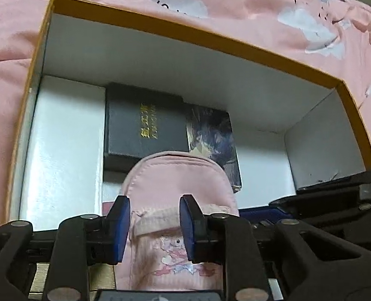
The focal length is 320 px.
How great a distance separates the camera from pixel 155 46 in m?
0.245

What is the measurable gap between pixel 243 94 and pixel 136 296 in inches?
10.88

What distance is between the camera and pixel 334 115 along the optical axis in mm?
320

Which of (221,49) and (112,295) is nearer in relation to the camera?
(112,295)

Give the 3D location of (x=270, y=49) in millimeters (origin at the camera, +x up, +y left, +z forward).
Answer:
(155, -135, 472)

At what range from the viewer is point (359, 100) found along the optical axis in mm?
564

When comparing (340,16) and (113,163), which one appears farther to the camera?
(340,16)

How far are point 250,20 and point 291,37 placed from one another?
0.348 ft

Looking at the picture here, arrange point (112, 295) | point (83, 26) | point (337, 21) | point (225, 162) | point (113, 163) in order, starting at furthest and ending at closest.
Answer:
1. point (337, 21)
2. point (225, 162)
3. point (113, 163)
4. point (83, 26)
5. point (112, 295)

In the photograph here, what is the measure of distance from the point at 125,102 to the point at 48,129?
73 millimetres

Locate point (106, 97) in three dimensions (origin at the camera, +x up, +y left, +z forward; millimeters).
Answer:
(46, 69, 272)

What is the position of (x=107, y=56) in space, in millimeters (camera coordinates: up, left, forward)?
(77, 63, 246)

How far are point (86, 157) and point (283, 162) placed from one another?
23.4 cm

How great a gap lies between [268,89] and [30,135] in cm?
22.5

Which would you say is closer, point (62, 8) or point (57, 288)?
point (57, 288)

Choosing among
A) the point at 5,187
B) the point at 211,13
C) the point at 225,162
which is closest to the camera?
the point at 5,187

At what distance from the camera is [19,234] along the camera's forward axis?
8.5 centimetres

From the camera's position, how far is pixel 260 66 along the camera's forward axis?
0.279m

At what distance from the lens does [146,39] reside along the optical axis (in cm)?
23.6

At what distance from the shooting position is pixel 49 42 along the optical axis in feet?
0.728

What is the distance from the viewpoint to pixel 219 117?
0.329 metres

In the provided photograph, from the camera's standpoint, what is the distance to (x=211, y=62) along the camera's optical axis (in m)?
0.270

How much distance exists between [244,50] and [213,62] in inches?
1.15
